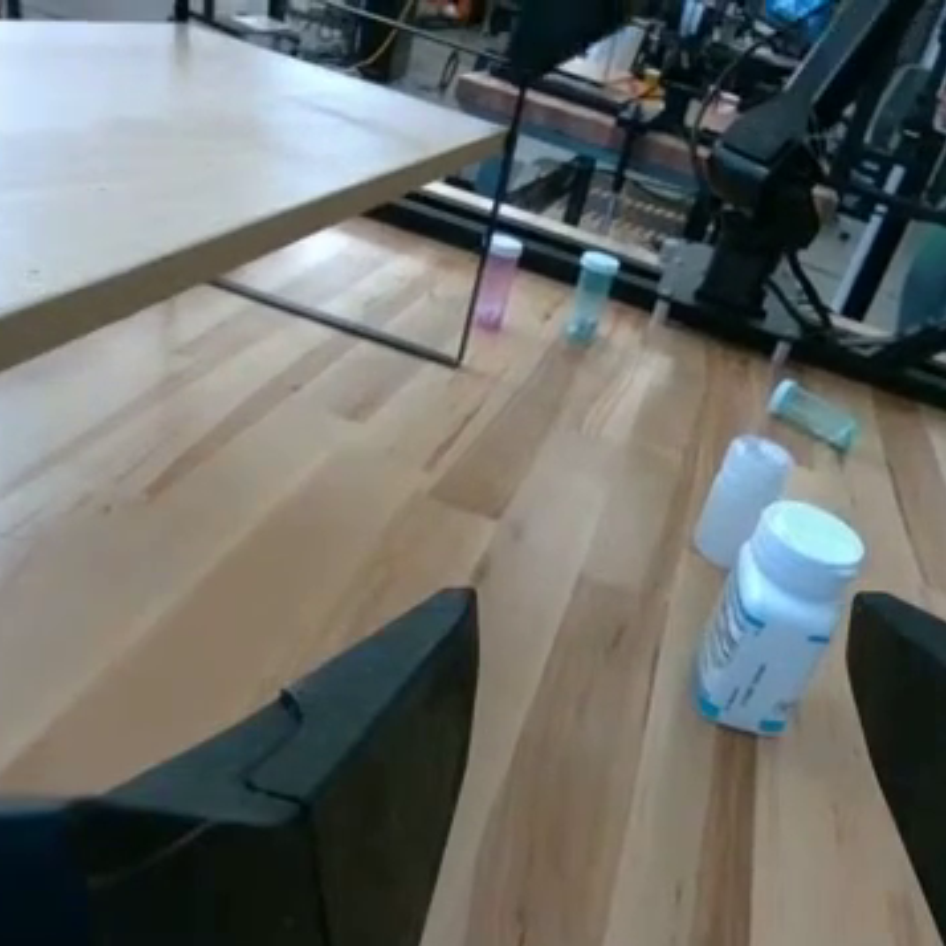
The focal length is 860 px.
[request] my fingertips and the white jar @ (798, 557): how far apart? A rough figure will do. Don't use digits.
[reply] Two hundred one millimetres
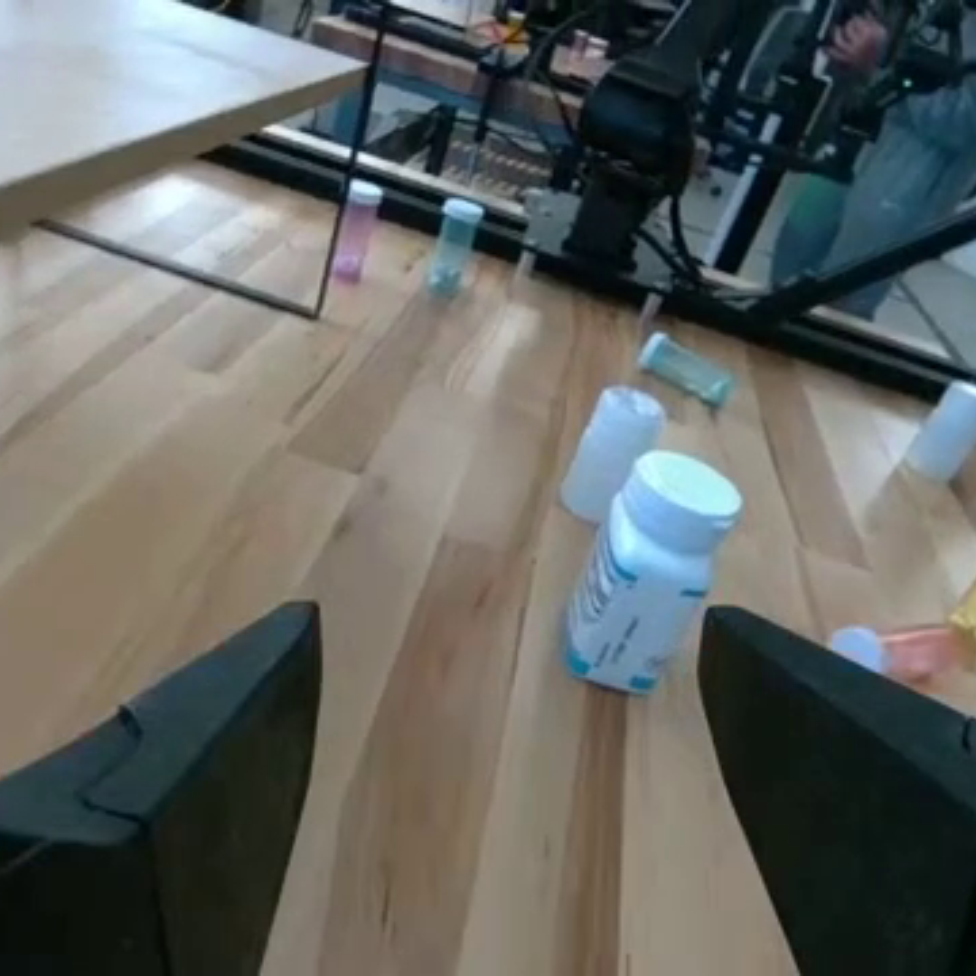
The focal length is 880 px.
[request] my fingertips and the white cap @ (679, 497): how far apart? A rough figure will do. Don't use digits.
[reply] Two hundred two millimetres
